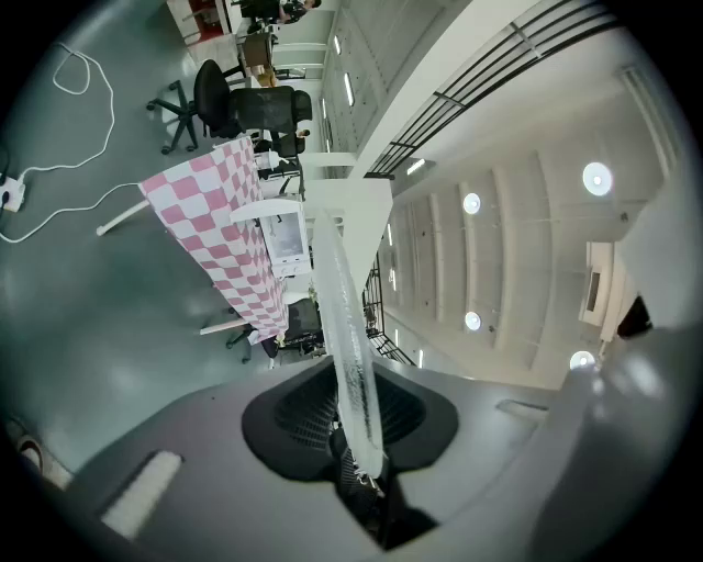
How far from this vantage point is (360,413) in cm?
8.1

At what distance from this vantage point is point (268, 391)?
0.202 feet

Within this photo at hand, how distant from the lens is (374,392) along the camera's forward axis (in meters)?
0.082

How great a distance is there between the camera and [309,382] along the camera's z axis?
0.244ft

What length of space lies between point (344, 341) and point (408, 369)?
4.1cm

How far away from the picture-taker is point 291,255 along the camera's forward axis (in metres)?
1.029

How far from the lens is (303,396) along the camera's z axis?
6.9cm

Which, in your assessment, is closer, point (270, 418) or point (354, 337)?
point (270, 418)

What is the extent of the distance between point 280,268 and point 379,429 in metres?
1.078

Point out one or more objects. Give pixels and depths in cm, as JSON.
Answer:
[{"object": "plate", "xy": [344, 318], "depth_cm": 10.2}]

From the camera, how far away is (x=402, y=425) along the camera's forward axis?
61mm

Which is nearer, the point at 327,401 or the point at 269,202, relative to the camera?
the point at 327,401

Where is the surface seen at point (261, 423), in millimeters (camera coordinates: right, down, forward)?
(-31, 53, 44)

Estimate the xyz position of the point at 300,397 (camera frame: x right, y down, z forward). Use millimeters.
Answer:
(-22, 58, 67)

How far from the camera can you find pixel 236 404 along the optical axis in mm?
51

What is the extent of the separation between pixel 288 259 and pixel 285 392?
104.7cm

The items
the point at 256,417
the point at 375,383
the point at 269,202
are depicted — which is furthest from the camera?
the point at 269,202

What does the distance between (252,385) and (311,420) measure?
0.037 metres
